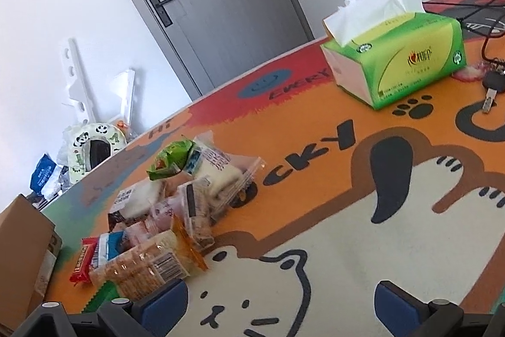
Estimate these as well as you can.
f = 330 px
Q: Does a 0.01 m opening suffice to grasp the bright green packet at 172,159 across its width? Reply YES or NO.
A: NO
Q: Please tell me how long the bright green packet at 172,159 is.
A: Somewhere around 0.060 m.
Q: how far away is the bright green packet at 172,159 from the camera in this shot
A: I'd estimate 0.328 m.
